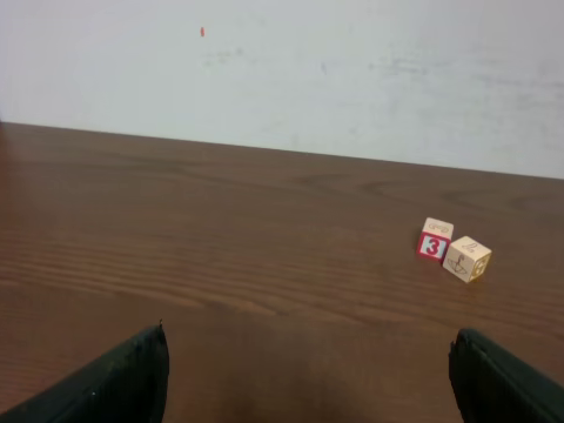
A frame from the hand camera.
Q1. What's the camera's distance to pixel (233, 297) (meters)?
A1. Its depth is about 0.339 m.

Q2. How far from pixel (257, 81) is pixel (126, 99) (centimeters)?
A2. Around 21.6 cm.

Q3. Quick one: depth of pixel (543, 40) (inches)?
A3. About 19.2 in.

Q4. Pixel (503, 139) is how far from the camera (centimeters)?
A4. Somewhere near 56.1 cm.

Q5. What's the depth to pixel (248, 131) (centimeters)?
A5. 61.7 cm.

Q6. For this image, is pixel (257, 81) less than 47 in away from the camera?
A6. Yes.

